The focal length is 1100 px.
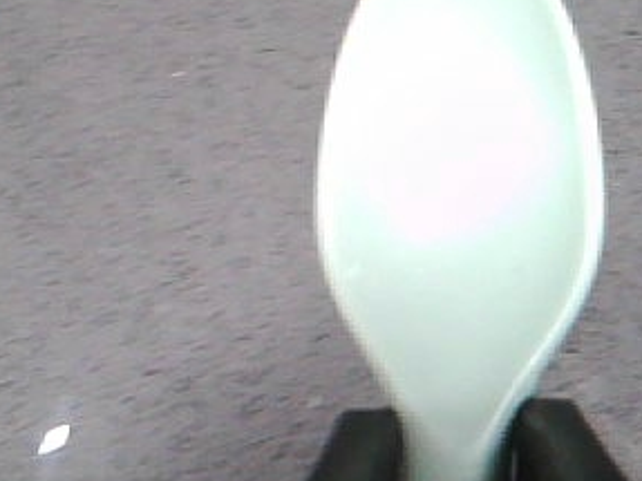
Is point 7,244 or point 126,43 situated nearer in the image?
point 7,244

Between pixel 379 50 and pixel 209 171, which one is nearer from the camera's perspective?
pixel 379 50

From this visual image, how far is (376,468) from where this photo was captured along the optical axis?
0.10 m

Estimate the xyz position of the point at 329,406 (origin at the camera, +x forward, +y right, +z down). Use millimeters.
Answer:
(371, 3, 55)

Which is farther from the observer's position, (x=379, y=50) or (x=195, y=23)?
(x=195, y=23)

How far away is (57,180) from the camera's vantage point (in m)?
0.41

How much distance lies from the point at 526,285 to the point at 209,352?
26.6cm

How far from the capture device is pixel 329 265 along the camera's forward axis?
128mm

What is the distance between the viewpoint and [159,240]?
397 mm

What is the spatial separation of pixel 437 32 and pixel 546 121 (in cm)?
1.7

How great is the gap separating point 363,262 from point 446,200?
12mm

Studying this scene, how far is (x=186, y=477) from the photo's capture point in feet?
1.17

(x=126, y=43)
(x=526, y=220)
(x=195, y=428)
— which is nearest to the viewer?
(x=526, y=220)

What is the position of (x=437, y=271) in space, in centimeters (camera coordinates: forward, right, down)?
(12.2, 1.3, 0.4)

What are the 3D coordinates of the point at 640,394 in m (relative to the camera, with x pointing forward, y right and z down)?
(0.377, 0.111, 0.054)

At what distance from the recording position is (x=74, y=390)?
369 mm

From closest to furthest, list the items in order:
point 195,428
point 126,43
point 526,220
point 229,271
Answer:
point 526,220 < point 195,428 < point 229,271 < point 126,43

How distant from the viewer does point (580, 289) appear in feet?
0.40

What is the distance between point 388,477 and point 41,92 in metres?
0.35

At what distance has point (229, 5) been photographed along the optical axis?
0.45 meters

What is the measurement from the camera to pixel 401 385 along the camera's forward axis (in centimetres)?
12.0

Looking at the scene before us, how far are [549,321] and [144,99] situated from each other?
1.071 ft
